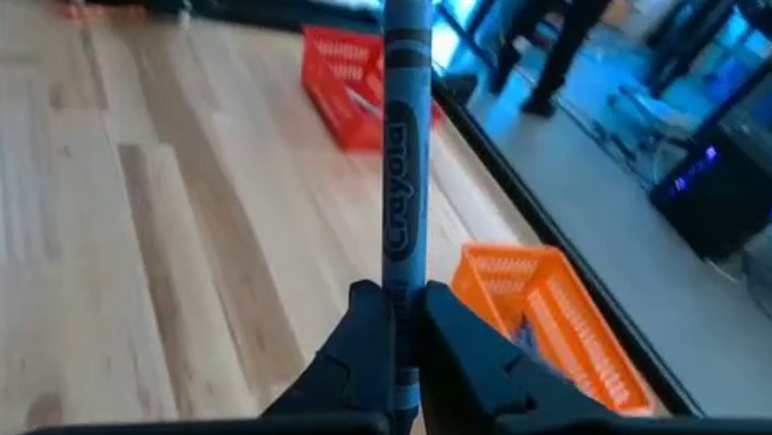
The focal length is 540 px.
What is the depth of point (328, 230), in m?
0.463
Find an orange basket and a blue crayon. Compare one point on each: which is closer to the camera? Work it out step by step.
Orange basket: pixel (516, 283), depth ≈ 47.9 cm
Blue crayon: pixel (407, 10), depth ≈ 9.5 cm
Depths: 9.5 < 47.9
Answer: blue crayon
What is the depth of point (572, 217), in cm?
250.7
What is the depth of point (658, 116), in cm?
343.0
